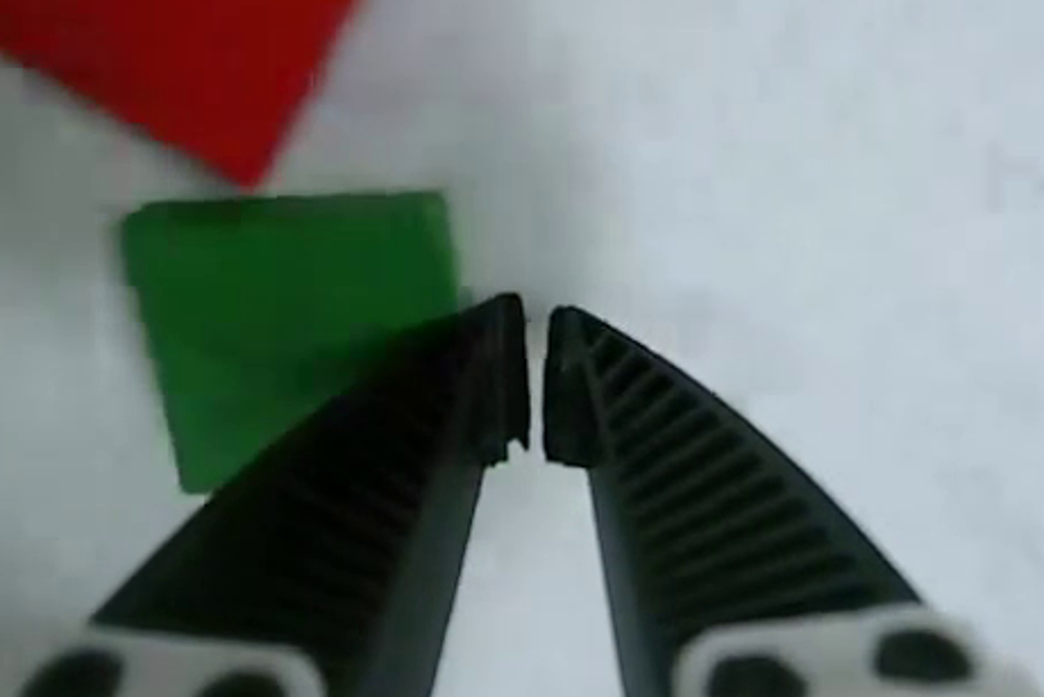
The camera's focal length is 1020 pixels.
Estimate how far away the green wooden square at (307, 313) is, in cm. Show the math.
Actual size ≈ 3.6 cm
Edge pixels: (148, 356), (455, 274)
Apparent size = √((455 - 148)² + (356 - 274)²) = 318 px
Distance from the camera = focal length · actual size / apparent size = 1020 · 3.6 / 318 = 11.5 cm
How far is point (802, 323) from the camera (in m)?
0.127
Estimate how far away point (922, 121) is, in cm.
11.8
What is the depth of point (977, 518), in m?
0.137
